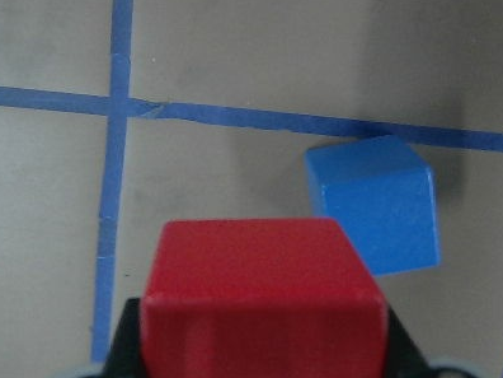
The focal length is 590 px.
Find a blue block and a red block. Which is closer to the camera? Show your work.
Blue block: at (372, 185), depth ≈ 25.8 cm
Red block: at (264, 321), depth ≈ 12.2 cm
Depths: 12.2 < 25.8
Closer: red block
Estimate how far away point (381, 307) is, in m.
0.12
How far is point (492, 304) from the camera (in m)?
0.33
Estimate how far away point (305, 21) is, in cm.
28.9
